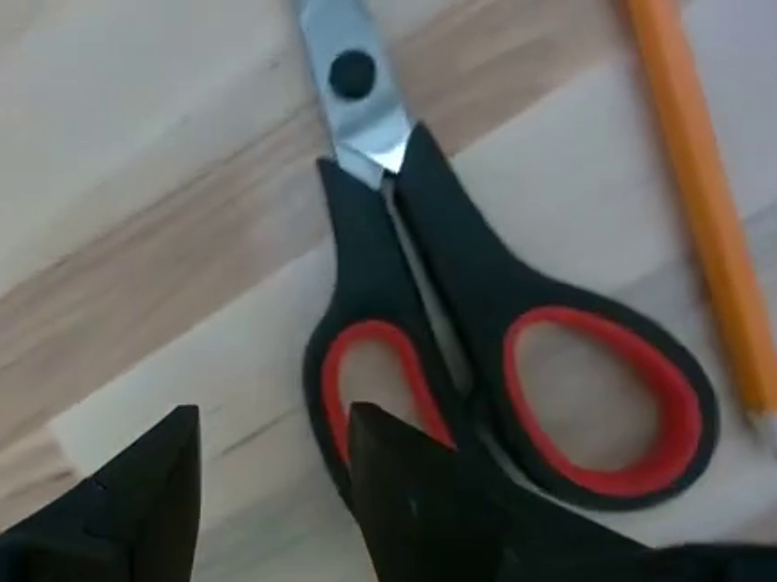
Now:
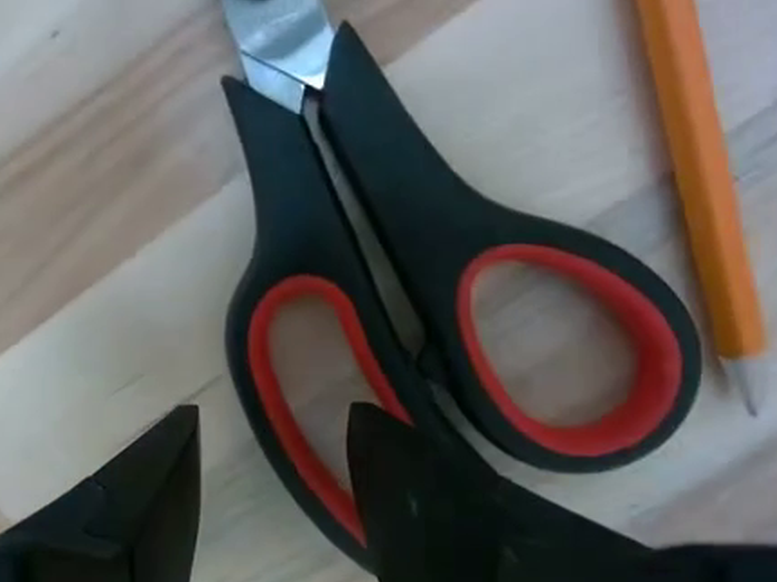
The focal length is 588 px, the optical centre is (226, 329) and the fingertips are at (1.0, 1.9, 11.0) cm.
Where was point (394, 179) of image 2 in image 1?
[453, 245]
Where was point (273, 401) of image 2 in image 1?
[340, 431]
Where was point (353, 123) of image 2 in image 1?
[421, 199]
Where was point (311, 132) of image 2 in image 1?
[387, 205]
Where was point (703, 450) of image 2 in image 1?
[739, 497]
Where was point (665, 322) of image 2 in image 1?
[690, 378]
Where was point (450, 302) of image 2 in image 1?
[497, 353]
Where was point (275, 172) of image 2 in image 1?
[355, 234]
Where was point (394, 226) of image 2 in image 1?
[452, 285]
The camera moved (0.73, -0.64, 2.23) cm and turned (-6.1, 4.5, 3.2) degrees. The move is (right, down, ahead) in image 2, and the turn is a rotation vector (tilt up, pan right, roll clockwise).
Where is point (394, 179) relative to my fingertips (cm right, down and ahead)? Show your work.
Match in image 1: (453, 245)
Lens distortion: small
Without the rotation = (453, 245) rotated by (6.1, -4.5, -3.2) degrees = (399, 172)
Shift in y = 172 - 179 = -7 px, too small to triangulate
Depth ~ 9.9 cm
Right of the camera = (x - centre x) * depth / focal length = (394 - 226) * 9.9 / 588 = 2.8 cm
Down from the camera = (y - centre y) * depth / focal length = (179 - 329) * 9.9 / 588 = -2.5 cm
From the fingertips = (right, down, depth) - fingertips = (2.8, -2.5, 9.9) - (1.0, 1.9, 11.0) = (1.8, -4.4, -1.1) cm
Would closing now pinch that exact spot? no
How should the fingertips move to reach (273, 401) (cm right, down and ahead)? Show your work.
Match in image 1: (340, 431)
Lens distortion: small
Without the rotation = (340, 431) rotated by (6.1, -4.5, -3.2) degrees = (295, 362)
Shift in y = 362 - 401 = -39 px
Pixels from centre = 362 - 329 = 33 px
Depth = (focal length * move down - pixels from centre * move ahead) / shift = (588 * (-0.64) - 33 * 2.23) / (-39) = (-376.32 - 73.59) / (-39) = -449.91 / (-39) = 11.5 cm
Right of the camera = (x - centre x) * depth / focal length = (273 - 226) * 11.5 / 588 = 0.9 cm
Down from the camera = (y - centre y) * depth / focal length = (401 - 329) * 11.5 / 588 = 1.4 cm
From the fingertips = (right, down, depth) - fingertips = (0.9, 1.4, 11.5) - (1.0, 1.9, 11.0) = (-0.1, -0.5, 0.5) cm
Would closing now pinch that exact spot? maybe
